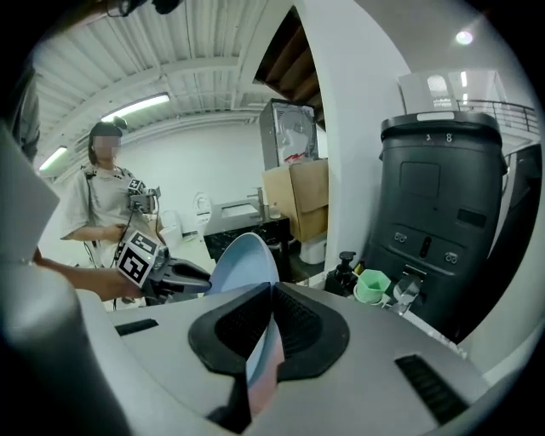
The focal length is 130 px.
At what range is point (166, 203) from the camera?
2370mm

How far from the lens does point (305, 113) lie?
125.2 centimetres

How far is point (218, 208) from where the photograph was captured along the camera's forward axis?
49.42 inches

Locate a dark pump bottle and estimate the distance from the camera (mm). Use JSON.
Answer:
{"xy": [344, 271], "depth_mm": 301}

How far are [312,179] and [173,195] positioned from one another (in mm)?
3004

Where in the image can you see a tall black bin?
(442, 213)

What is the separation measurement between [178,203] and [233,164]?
1.52m

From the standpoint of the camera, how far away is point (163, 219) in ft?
7.53

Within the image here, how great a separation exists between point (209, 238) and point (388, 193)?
35.02 inches

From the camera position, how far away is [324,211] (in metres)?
0.77

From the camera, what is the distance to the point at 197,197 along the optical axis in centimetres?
258.1

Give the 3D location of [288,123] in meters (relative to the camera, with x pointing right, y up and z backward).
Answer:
(0.160, 1.061, -1.226)

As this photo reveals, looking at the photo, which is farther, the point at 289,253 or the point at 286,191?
the point at 289,253

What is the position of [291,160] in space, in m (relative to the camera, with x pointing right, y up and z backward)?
(0.152, 0.497, -1.033)

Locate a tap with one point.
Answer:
(407, 289)

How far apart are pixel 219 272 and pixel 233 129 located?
321.7 cm

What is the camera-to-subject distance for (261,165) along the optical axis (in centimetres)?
290.2

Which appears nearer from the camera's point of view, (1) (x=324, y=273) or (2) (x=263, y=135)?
(1) (x=324, y=273)

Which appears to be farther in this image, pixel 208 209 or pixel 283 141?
pixel 208 209

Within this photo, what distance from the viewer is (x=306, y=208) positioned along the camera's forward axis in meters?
0.67
